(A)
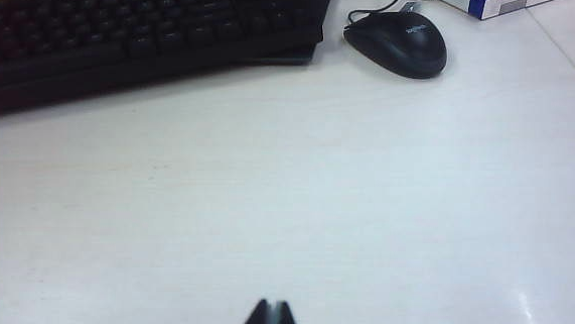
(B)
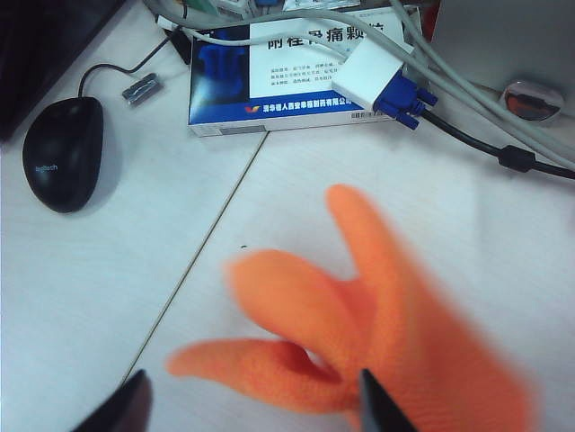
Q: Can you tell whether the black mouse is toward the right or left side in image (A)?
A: Right
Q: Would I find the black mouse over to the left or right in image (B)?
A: Left
